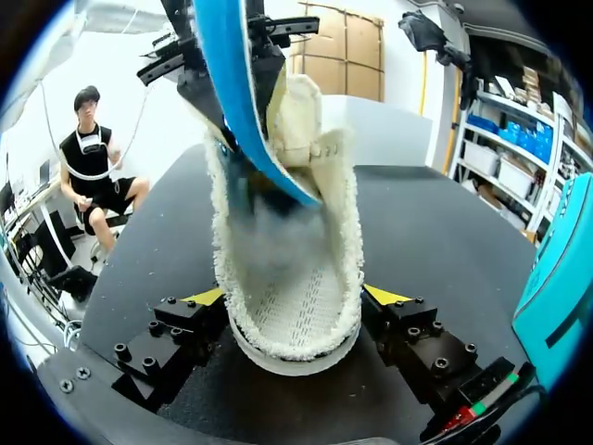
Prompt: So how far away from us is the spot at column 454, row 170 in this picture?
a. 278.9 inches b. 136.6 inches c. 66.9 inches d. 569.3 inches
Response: c

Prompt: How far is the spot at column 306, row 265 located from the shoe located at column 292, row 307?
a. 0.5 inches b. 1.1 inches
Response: b

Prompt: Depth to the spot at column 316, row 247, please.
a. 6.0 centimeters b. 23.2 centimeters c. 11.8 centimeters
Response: c

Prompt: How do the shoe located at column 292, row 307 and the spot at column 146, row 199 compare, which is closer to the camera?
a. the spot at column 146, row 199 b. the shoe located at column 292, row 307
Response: b

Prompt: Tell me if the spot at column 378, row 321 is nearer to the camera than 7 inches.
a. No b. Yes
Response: b

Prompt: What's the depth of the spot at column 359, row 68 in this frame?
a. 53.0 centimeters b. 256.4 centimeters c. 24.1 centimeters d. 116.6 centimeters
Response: d

